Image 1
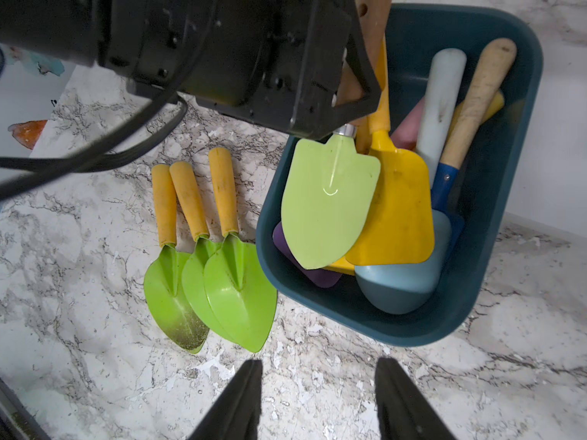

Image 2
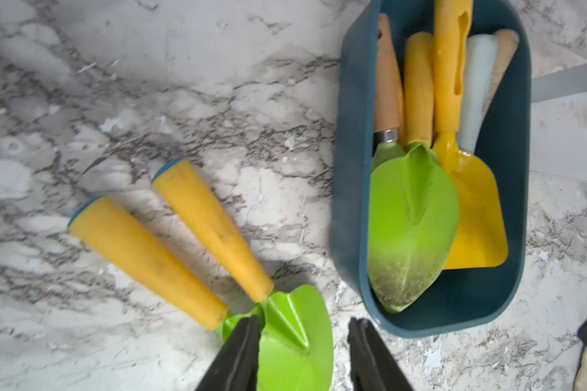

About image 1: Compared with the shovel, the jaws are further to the right in the image.
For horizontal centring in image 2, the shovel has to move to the left.
